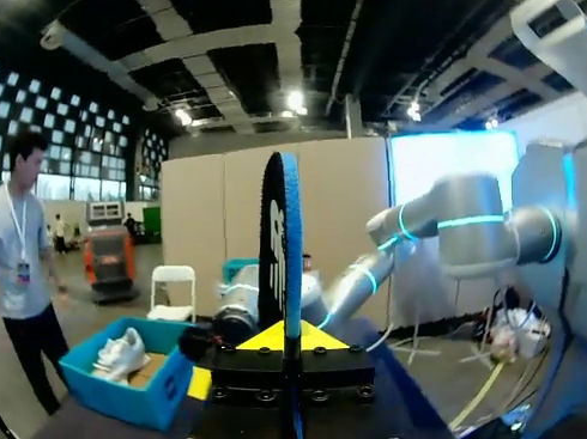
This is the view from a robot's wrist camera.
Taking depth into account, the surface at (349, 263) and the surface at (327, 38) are 176.9 inches apart.
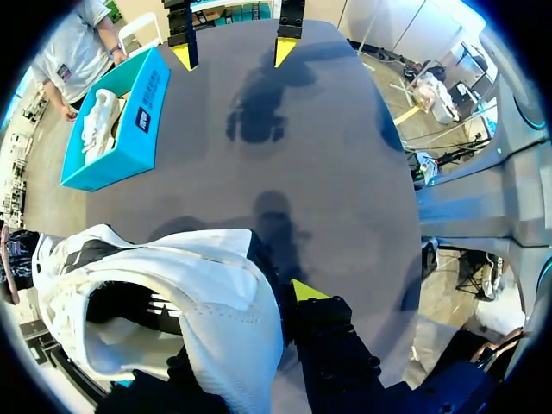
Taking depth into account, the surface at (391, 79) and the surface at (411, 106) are 14.9 inches apart.
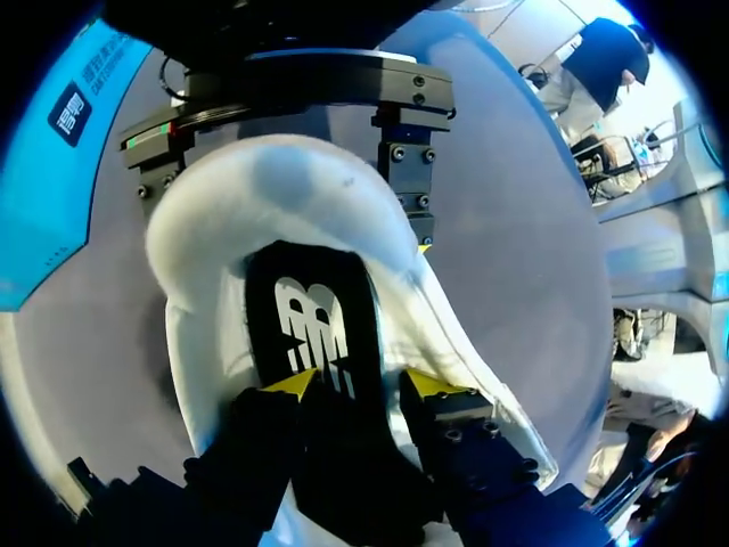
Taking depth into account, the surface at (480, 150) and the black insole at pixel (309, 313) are 8.3 inches apart.
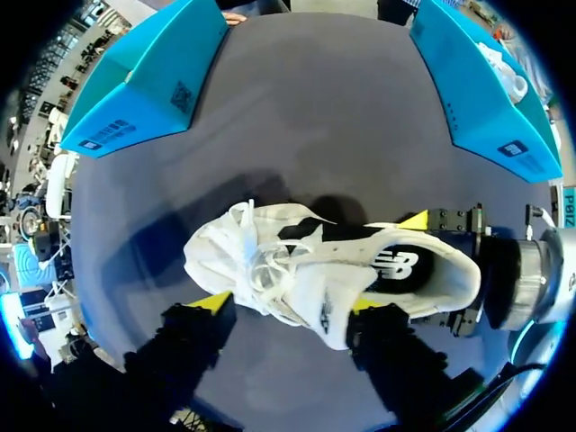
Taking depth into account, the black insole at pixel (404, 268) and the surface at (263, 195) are 7.1 inches apart.
